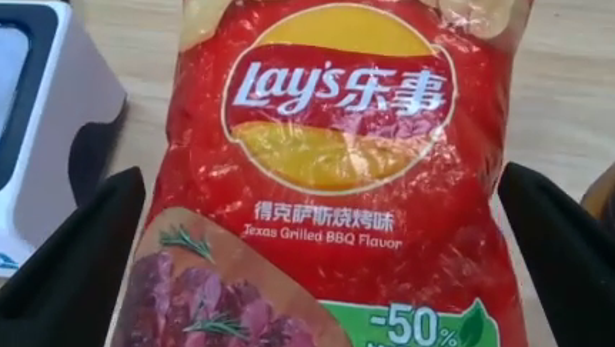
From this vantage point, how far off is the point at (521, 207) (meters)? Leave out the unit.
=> 0.11
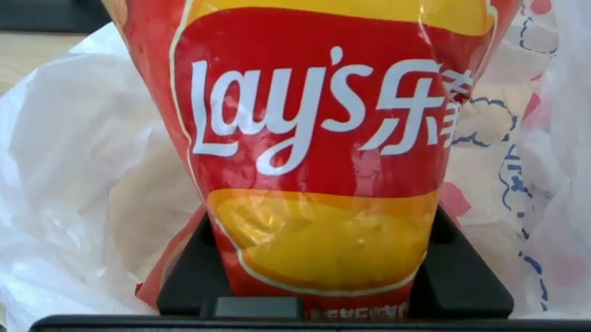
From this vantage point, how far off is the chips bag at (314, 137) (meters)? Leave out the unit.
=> 0.05
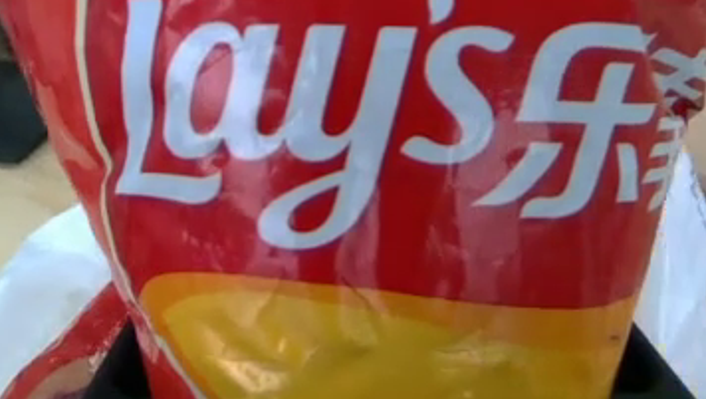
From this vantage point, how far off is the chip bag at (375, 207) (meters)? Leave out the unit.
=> 0.06
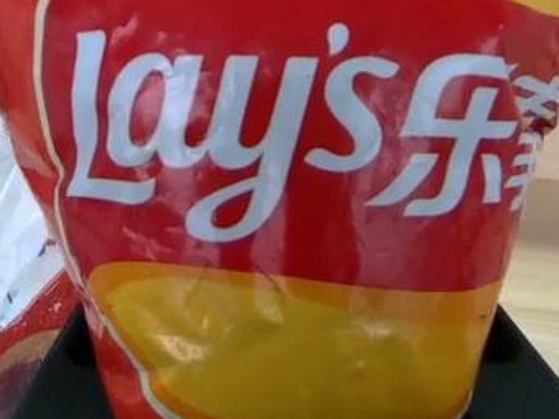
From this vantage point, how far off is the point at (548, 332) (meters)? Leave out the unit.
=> 0.39
